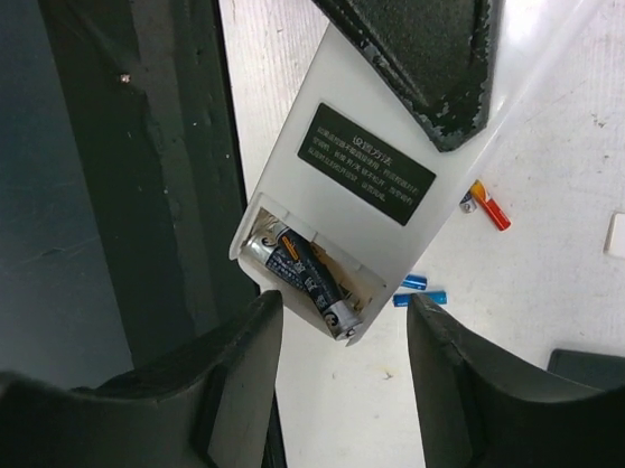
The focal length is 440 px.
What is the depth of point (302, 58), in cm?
31.8
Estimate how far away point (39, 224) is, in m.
0.385
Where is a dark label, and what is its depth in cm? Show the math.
Location: (343, 150)
Edges: (309, 130), (421, 201)
Span in pixels = √((421 − 309)² + (201 − 130)²) = 133 px
Physical span ≈ 3.6 cm
Distance from the camera = focal length × physical span / span in pixels = 440 × 3.6 / 133 = 11.9 cm
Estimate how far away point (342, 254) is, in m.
0.131
